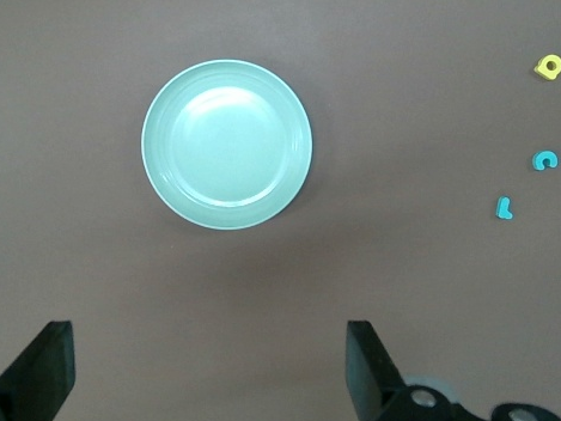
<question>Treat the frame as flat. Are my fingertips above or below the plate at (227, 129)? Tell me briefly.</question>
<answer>The fingertips appear below the plate at (227, 129) in the frame.</answer>
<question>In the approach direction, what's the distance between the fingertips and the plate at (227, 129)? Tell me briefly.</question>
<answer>About 40 cm, forward only.</answer>
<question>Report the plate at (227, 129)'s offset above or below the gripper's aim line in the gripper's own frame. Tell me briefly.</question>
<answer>It's 6 cm up.</answer>
